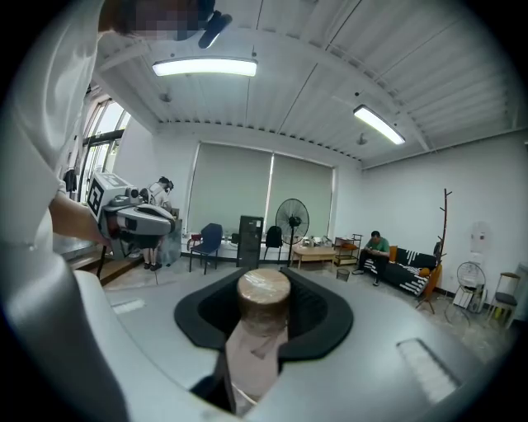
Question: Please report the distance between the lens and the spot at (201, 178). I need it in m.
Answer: The spot at (201, 178) sits 2.61m from the camera.

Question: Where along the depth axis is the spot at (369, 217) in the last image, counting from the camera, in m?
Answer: The spot at (369, 217) in the last image is at a depth of 2.92m.

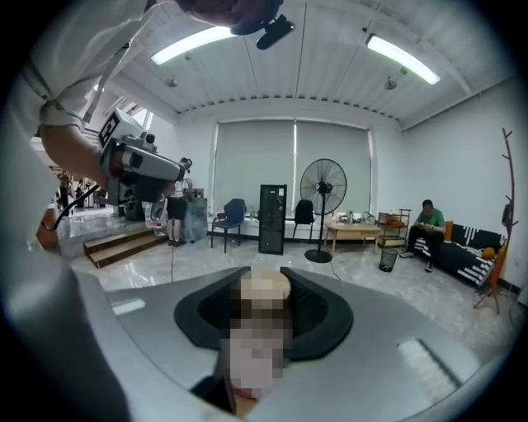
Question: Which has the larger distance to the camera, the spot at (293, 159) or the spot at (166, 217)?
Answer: Of the spot at (293, 159) and the spot at (166, 217), the one sitting further away is the spot at (293, 159).

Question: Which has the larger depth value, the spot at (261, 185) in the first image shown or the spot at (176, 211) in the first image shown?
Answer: When the spot at (261, 185) in the first image shown and the spot at (176, 211) in the first image shown are compared by camera distance, the farther is the spot at (261, 185) in the first image shown.

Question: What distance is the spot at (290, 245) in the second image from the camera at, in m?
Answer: The picture puts the spot at (290, 245) in the second image at a depth of 2.27m.

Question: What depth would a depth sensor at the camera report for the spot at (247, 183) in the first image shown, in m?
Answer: From where the picture was taken, the spot at (247, 183) in the first image shown is about 2.82m away.

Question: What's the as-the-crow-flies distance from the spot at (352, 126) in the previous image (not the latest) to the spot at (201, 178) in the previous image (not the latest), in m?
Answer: The spot at (352, 126) in the previous image (not the latest) and the spot at (201, 178) in the previous image (not the latest) sit about 3.35m from each other.

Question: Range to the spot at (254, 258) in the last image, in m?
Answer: The spot at (254, 258) in the last image is at a depth of 1.72m.

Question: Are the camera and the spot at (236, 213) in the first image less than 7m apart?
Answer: yep

